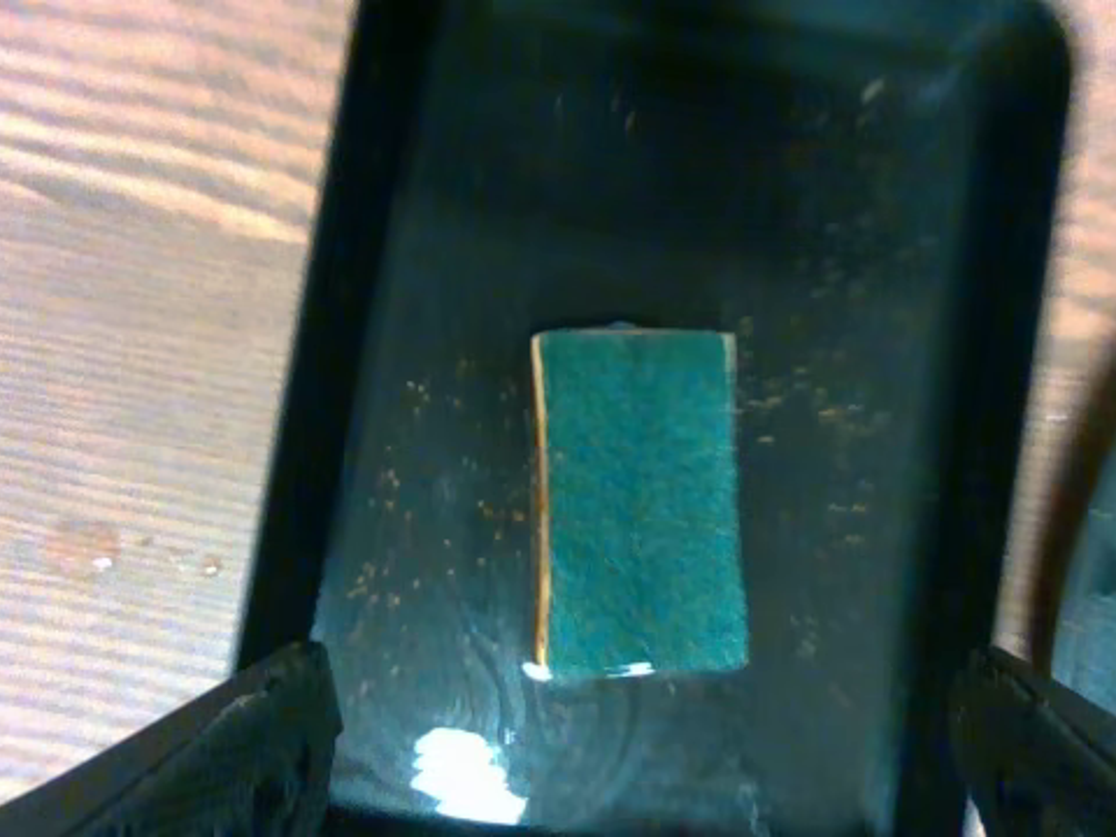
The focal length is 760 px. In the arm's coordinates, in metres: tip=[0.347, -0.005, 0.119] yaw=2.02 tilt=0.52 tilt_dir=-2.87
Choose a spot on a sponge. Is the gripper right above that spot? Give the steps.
Sponge: at (640, 503)
Going straight down, the gripper lands at: (603, 572)
Offset right in the image ≈ 0.009 m
Offset up in the image ≈ 0.019 m
Image right, in the arm's axes = (cos(yaw), sin(yaw)) = (cos(2.02), sin(2.02)) = (-0.434, 0.901)
Image up, in the arm's axes = (-sin(yaw), cos(yaw)) = (-0.901, -0.434)
Move = offset right × image right + offset up × image up = 0.009 × (-0.434, 0.901) + 0.019 × (-0.901, -0.434) = (-0.021, 0.000) m
Target = tip + move = (0.347, -0.005) + (-0.021, 0.000) = (0.326, -0.005) m
Distance to move = √((-0.021)² + 0.000²) = 0.021 m
Lined up (within 0.02 m)? 0.021 ≥ 0.02, so no
